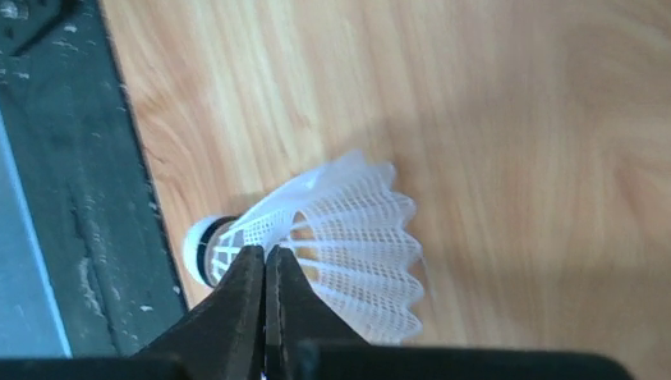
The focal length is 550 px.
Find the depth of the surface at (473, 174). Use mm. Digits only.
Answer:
144
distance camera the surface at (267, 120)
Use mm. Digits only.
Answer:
181
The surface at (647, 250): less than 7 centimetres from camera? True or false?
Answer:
false
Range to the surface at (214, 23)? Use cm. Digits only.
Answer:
19
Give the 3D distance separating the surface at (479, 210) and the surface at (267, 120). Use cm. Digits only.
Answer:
7
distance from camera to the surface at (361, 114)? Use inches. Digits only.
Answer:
6
